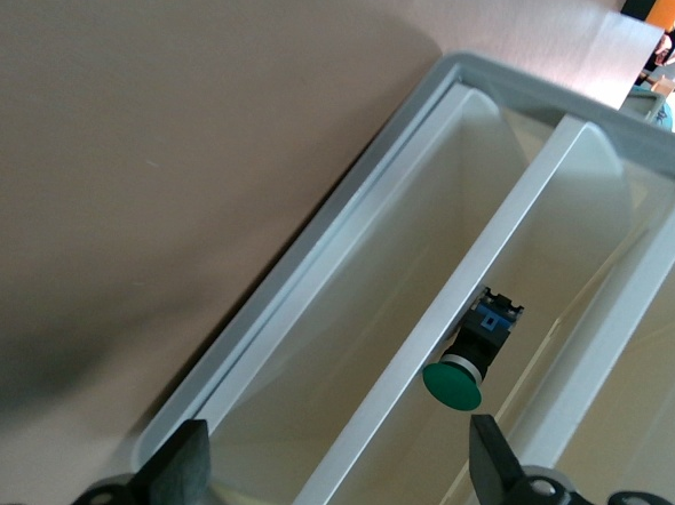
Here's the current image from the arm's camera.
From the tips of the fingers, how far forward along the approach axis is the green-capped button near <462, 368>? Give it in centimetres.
7.1
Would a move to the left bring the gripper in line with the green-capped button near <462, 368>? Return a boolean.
False
